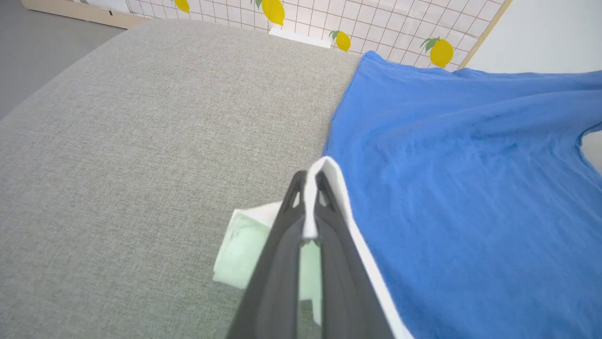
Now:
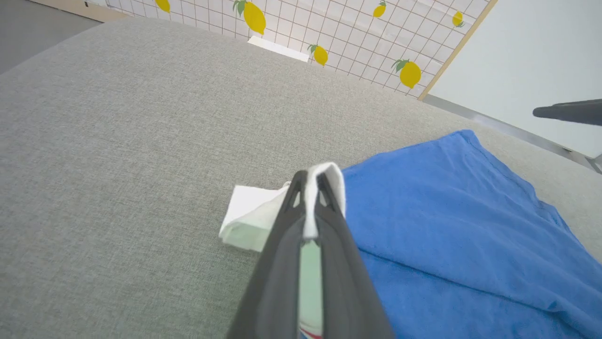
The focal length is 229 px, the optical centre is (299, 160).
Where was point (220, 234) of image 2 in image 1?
hidden
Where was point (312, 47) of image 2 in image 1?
[334, 33]
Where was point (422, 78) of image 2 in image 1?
[454, 56]
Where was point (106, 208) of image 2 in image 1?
[151, 218]
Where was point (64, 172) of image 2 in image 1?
[107, 183]
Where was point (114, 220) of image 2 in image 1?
[161, 230]
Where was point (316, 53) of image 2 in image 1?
[338, 40]
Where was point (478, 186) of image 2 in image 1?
[540, 174]
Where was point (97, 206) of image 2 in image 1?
[142, 216]
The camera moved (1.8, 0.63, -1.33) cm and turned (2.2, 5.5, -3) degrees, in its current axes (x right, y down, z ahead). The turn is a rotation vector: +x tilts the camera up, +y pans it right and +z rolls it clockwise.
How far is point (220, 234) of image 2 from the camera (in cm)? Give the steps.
Match in image 1: hidden, so can't triangulate
Depth by eye ≈ 16.4 cm
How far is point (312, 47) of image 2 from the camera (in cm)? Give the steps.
Match in image 1: (334, 33)
Lens distortion: small
Corrected for the turn = (334, 33) rotated by (-2.2, -5.5, 3) degrees = (317, 47)
Disparity in x = 317 - 312 = 5 px, too small to triangulate
Depth by eye ≈ 83.8 cm
